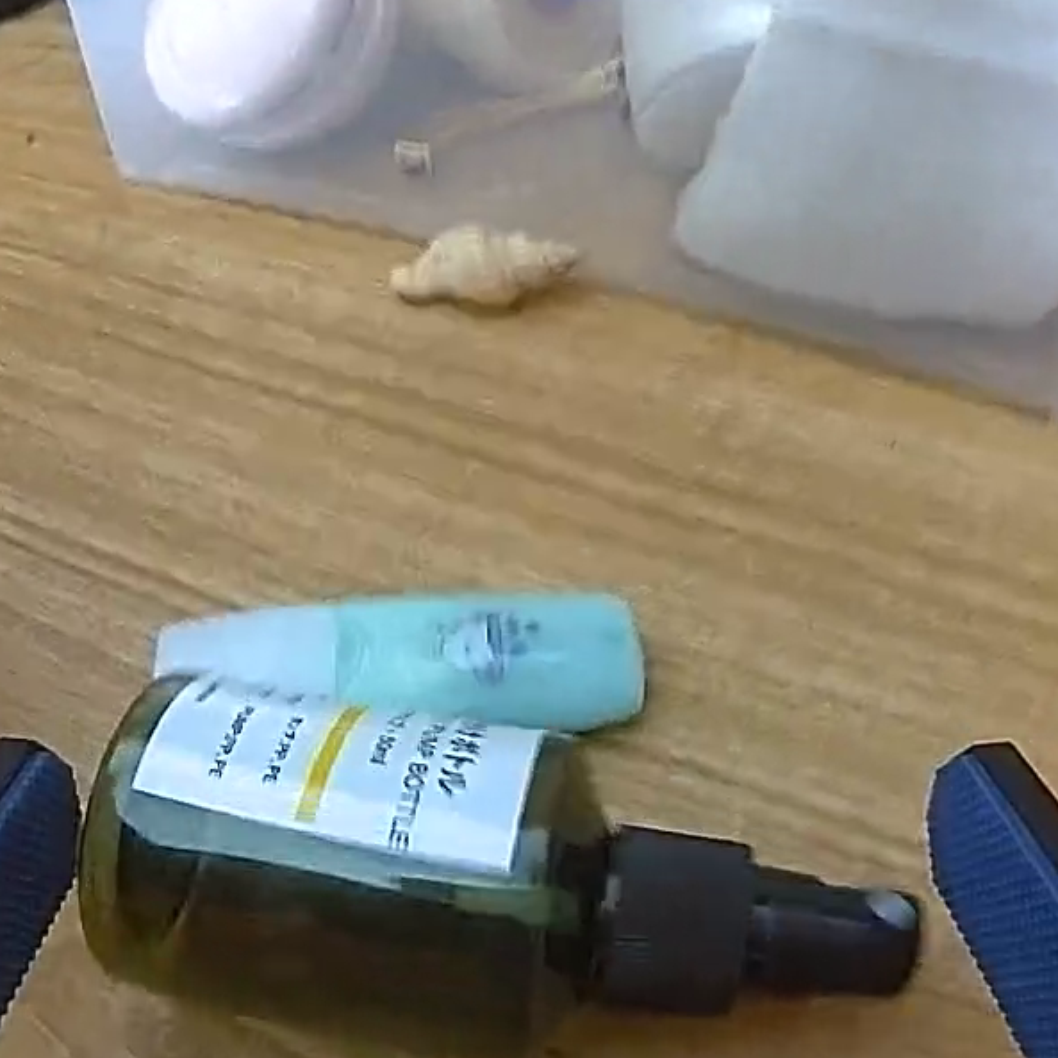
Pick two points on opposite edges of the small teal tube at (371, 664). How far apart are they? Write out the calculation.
Actual size ≈ 7.4 cm
Opposite edges: (150, 664), (644, 664)
Apparent size = 644 − 150 = 494 px
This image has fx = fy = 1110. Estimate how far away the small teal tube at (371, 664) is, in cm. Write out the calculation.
Depth = focal length × actual size ÷ apparent size = 1110 × 7.4 ÷ 494 = 16.6 cm
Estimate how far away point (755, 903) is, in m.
0.118
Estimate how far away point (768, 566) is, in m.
0.184
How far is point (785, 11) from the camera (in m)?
0.167
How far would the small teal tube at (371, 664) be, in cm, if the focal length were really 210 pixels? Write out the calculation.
Depth = focal length × actual size ÷ apparent size = 210 × 7.4 ÷ 494 = 3.1 cm
